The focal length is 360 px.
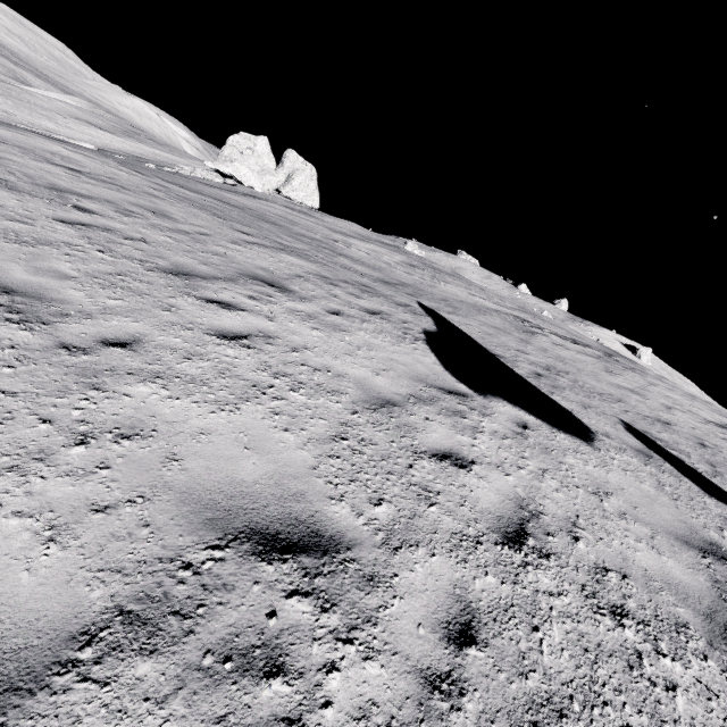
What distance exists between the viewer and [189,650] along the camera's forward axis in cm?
189

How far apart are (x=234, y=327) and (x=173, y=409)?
210 centimetres

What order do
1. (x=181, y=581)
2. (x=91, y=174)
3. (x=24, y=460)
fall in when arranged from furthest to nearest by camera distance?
(x=91, y=174)
(x=24, y=460)
(x=181, y=581)

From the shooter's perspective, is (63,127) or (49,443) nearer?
(49,443)

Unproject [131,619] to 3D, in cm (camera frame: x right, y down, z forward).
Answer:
(-122, 135, 191)

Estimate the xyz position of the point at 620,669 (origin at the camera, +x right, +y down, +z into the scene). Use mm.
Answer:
(1942, 2311, 2744)

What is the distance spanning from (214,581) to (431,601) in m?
1.52

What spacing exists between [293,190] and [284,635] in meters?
54.7

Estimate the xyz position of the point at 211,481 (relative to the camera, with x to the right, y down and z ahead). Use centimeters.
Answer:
(-118, 91, 283)

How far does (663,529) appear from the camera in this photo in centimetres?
485

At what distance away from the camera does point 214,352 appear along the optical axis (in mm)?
4430

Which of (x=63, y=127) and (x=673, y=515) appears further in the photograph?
(x=63, y=127)

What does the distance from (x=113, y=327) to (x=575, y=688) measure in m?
5.25

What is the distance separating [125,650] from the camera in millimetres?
1798

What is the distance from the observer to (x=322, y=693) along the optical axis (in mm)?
1939

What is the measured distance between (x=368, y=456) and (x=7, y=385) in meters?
3.13

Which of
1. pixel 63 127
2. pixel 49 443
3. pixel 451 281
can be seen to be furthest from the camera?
pixel 63 127

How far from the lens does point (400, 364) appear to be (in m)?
6.42

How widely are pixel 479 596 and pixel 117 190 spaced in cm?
1165

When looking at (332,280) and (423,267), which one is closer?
(332,280)

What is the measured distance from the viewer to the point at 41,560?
199 centimetres

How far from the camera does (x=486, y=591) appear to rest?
9.53 feet

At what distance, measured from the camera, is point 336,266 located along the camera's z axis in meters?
12.1
